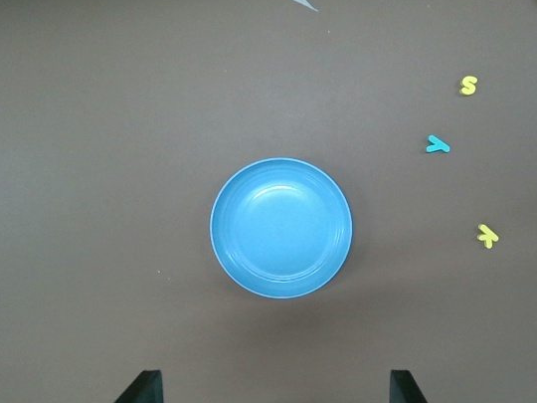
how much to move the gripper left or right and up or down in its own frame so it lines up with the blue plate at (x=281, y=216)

left: 1.8 centimeters, then up: 5.2 centimeters

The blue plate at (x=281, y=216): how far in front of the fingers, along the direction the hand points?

39.2 centimeters

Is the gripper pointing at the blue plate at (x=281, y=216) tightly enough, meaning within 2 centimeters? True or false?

false

